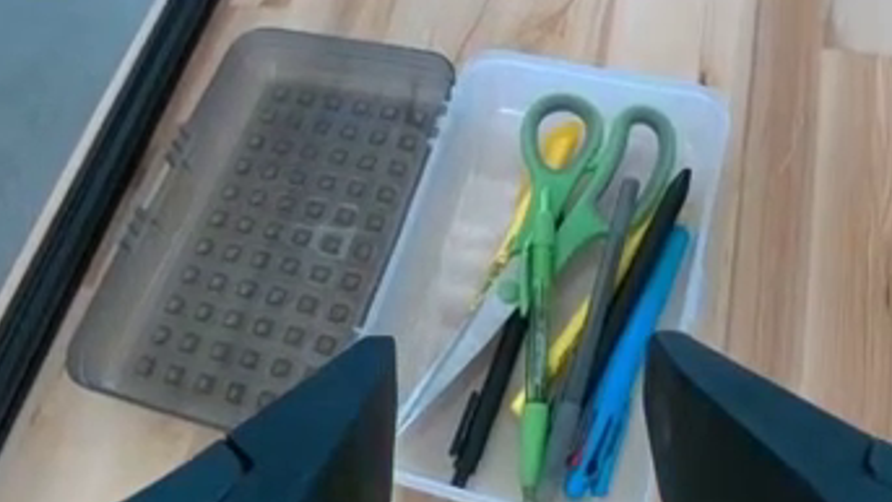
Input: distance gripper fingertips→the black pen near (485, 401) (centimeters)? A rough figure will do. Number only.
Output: 26
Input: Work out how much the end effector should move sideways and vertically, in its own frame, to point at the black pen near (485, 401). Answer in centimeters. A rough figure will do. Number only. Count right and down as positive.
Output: 1, 14
